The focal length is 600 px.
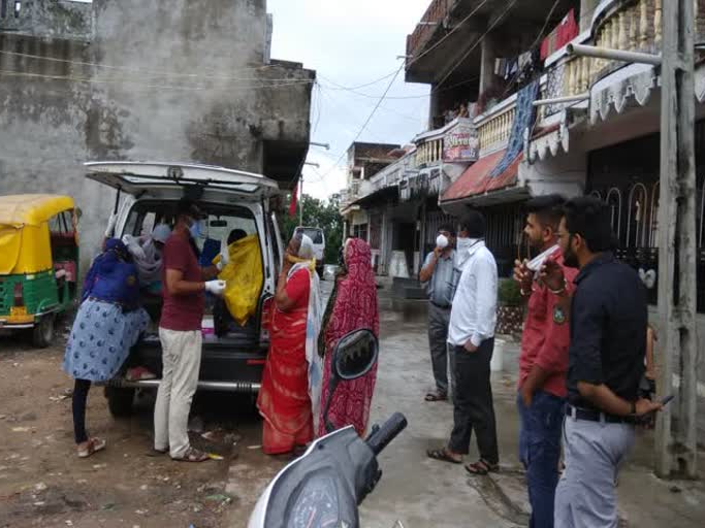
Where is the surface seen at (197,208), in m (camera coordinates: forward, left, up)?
(4.41, 1.15, 0.41)

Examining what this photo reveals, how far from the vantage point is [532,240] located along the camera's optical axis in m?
3.17

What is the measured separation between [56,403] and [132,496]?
8.41 feet

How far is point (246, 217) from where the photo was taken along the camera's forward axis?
554cm

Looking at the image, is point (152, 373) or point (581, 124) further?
point (581, 124)

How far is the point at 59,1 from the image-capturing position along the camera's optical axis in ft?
38.8

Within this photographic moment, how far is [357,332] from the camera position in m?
2.07

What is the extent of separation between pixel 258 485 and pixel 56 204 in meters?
7.37

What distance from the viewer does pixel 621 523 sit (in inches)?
135

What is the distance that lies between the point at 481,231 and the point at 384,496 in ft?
6.51

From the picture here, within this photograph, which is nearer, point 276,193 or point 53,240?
point 276,193

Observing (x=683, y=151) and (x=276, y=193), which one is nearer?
(x=683, y=151)

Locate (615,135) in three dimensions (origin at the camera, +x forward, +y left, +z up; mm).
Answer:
(7368, -3198, 1563)

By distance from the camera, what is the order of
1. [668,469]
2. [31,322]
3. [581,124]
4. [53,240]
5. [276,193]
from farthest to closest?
[53,240] > [31,322] > [581,124] > [276,193] > [668,469]

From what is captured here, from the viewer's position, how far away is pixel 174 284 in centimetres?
414

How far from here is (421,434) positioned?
4.98 m

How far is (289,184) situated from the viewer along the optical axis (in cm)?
2062

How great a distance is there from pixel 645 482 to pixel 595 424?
215 cm

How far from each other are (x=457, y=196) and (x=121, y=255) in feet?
26.4

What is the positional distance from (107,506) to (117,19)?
1106cm

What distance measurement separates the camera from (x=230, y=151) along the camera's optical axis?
12.3m

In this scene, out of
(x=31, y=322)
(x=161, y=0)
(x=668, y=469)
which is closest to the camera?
(x=668, y=469)

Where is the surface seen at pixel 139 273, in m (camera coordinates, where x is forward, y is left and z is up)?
(5.00, 1.79, -0.08)
